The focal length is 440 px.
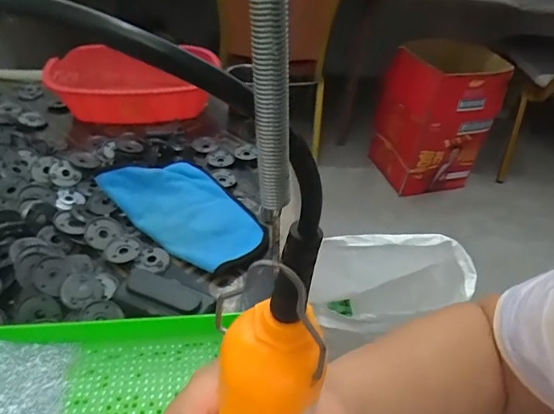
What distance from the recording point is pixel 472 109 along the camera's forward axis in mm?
1920

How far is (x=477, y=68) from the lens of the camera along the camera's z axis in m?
1.826

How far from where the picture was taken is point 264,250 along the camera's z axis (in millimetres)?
539

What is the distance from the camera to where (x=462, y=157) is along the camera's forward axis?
2.110 metres

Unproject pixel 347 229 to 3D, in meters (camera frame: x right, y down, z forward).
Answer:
(0.314, 0.098, 1.942)

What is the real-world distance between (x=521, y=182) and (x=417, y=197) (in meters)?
0.850

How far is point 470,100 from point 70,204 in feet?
5.850

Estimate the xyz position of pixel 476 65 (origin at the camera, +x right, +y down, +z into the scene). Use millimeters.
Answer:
(824, -587, 1810)

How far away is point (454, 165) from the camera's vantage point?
2111 millimetres

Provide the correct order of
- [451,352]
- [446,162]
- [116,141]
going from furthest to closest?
[446,162], [116,141], [451,352]

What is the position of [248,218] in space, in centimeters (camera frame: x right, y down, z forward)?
(-3.7, 1.5, 57.0)

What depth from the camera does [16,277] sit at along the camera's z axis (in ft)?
1.454

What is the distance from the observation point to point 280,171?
25.38 inches

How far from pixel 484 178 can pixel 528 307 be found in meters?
2.242

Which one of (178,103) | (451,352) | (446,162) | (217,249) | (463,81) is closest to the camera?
(451,352)

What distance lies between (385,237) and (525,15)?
7.459 ft

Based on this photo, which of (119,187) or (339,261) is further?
(339,261)

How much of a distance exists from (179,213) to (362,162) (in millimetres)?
1789

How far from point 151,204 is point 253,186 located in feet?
0.487

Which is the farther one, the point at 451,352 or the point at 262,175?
the point at 262,175

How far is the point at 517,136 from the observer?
2.362 m

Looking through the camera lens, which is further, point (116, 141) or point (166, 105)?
point (166, 105)

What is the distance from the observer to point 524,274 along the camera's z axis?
196.3cm
